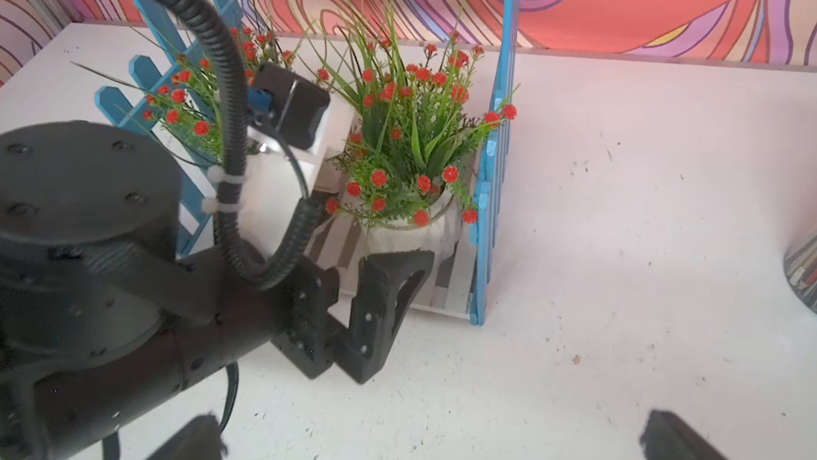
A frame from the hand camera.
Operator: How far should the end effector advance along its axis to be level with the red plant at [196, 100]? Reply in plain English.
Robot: The fingertips would draw level with the red plant at [196, 100] after a forward move of 31.4 centimeters.
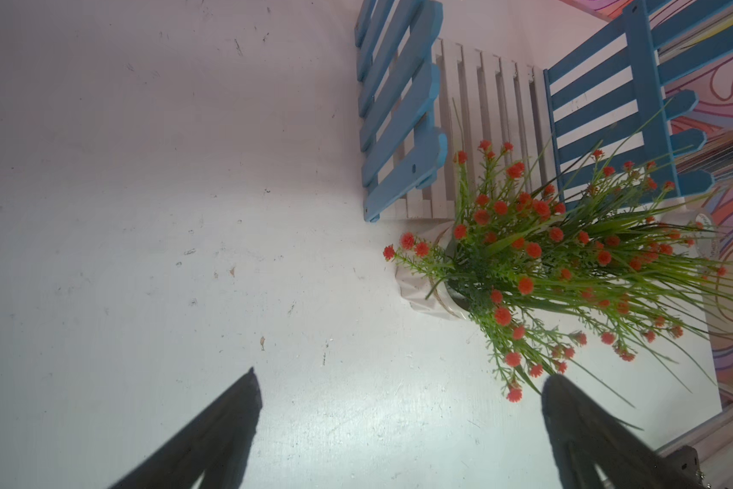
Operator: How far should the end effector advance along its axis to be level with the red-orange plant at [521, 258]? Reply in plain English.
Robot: The fingertips would draw level with the red-orange plant at [521, 258] after a forward move of 10.0 centimeters.
